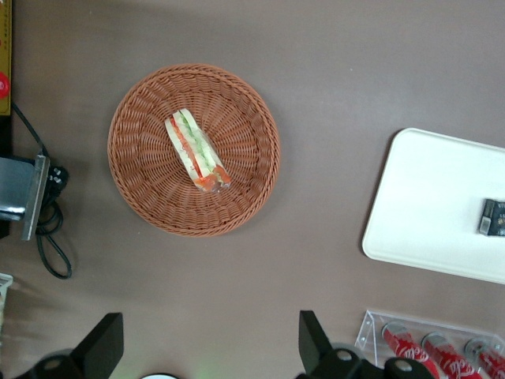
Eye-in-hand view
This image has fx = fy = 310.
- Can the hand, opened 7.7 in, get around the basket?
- no
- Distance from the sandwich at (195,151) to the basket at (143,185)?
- About 6 in.
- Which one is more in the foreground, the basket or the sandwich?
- The closer one is the sandwich.
